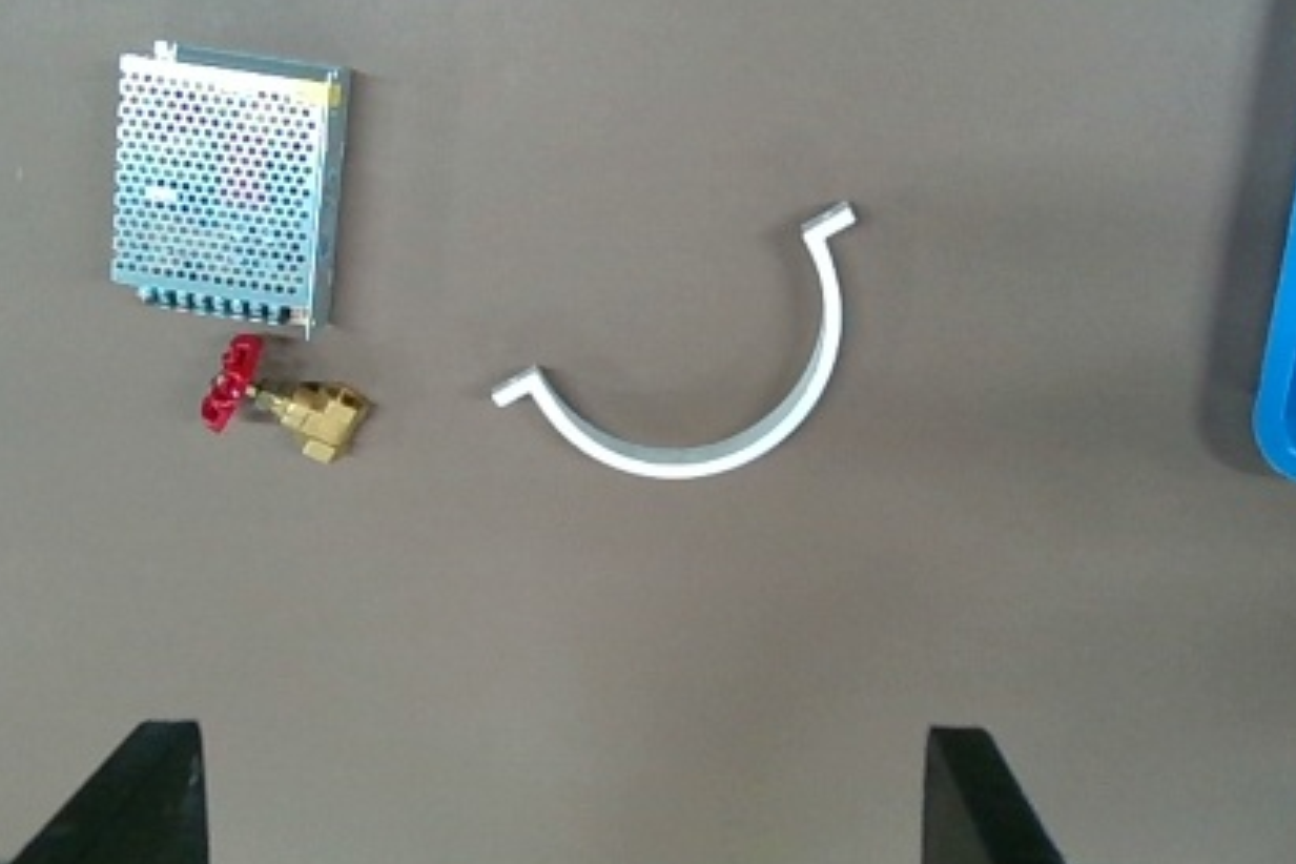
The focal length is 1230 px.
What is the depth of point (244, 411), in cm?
64.0
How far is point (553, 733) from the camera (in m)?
0.677
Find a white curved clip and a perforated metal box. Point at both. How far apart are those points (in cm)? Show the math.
White curved clip: at (663, 461), depth ≈ 61.9 cm
Perforated metal box: at (228, 159), depth ≈ 57.4 cm
Gap in the image plane ≈ 25.3 cm
Depth gap = 61.9 - 57.4 = 4.5 cm
Straight-line distance = √(gap in the image plane² + depth gap²) = √(25.3² + 4.5²) = 25.7 cm
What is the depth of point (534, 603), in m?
0.660
